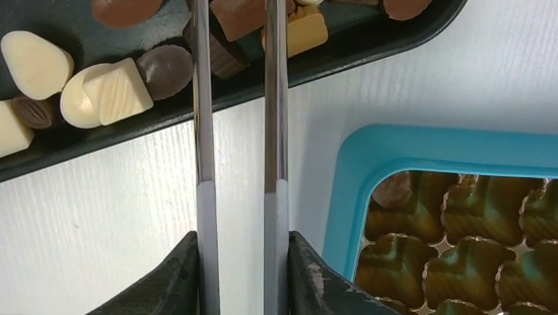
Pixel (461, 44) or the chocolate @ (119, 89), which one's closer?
the chocolate @ (119, 89)

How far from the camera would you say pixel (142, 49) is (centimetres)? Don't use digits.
twenty-three centimetres

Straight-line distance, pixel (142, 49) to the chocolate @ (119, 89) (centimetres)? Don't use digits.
three centimetres

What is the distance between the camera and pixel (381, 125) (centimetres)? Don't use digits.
twenty-six centimetres

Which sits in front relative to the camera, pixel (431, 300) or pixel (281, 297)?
pixel (281, 297)

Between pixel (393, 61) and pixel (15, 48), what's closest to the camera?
pixel (15, 48)

